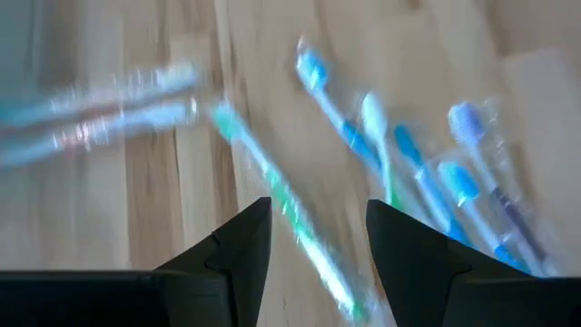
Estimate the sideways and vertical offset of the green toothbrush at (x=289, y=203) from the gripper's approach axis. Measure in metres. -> 0.013 metres left and 0.044 metres down
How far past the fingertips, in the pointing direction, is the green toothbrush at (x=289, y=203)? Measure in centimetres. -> ~9.8 centimetres
